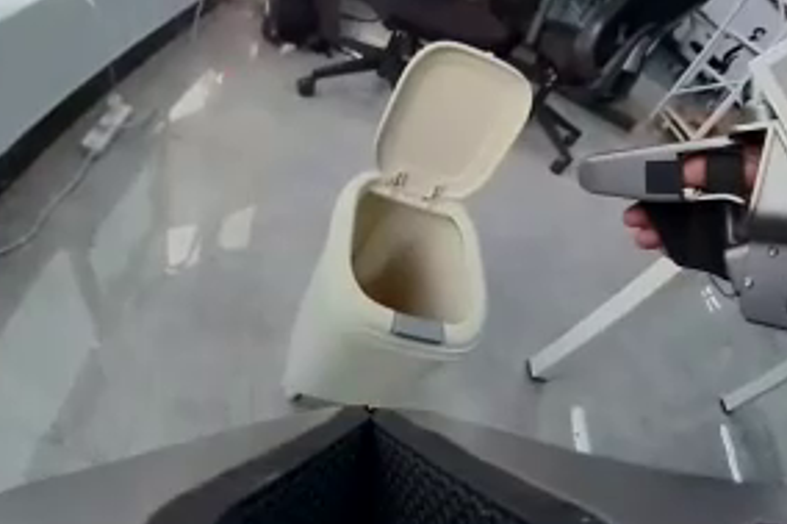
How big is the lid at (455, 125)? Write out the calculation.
True span ≈ 18.5 cm
Opposite edges: (392, 94), (506, 151)
Apparent span = √((506 - 392)² + (151 - 94)²) = 127 px
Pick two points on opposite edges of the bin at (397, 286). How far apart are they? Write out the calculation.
True span ≈ 22.0 cm
Opposite edges: (336, 206), (481, 254)
Apparent span = √((481 - 336)² + (254 - 206)²) = 153 px
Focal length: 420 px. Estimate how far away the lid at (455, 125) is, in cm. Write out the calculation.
Distance from the camera = focal length · true span / apparent span = 420 · 18.5 / 127 = 61.2 cm
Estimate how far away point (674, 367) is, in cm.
115.3
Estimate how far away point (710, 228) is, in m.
0.208
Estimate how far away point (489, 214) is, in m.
1.335
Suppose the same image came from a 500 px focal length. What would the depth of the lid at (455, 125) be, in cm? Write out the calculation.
Distance from the camera = focal length · true span / apparent span = 500 · 18.5 / 127 = 72.8 cm
